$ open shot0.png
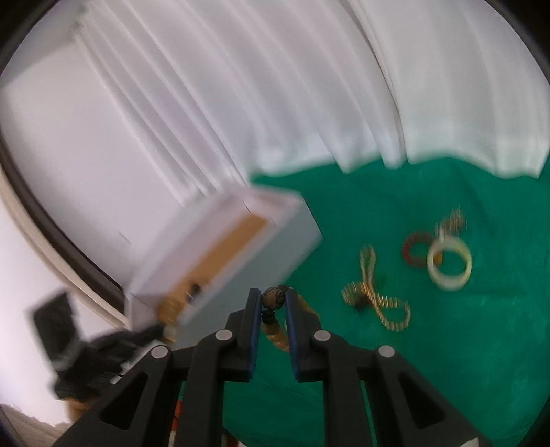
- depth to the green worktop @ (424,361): 17.1 centimetres
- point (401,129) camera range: 38.6 centimetres
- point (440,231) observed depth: 26.9 centimetres
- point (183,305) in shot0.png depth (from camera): 50.8 centimetres
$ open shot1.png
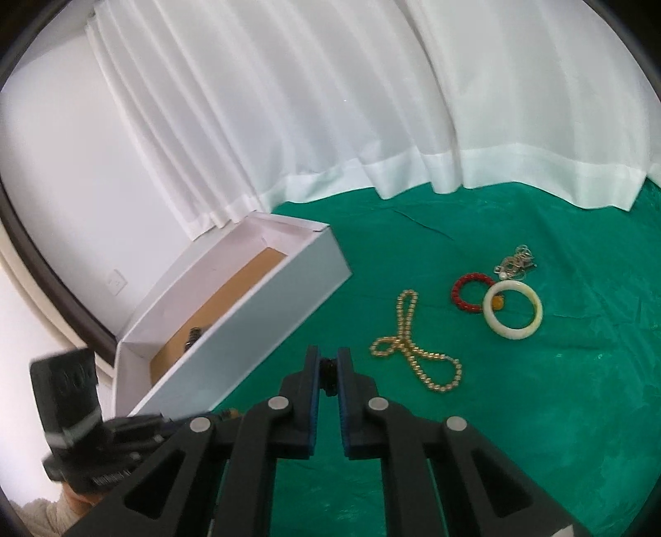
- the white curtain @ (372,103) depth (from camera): 42.5 centimetres
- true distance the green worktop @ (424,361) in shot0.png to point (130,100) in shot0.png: 132.0 centimetres
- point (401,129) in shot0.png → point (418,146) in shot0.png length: 6.0 centimetres
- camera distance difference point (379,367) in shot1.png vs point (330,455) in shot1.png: 5.8 centimetres
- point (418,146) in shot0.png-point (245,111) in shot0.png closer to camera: point (418,146) in shot0.png
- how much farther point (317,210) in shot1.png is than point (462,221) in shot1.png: 27.0 centimetres
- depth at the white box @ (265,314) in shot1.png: 34.2 centimetres
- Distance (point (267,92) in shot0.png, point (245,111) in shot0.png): 13.9 centimetres
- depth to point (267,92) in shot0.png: 52.3 centimetres
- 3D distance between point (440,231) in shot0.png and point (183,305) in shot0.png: 60.0 centimetres
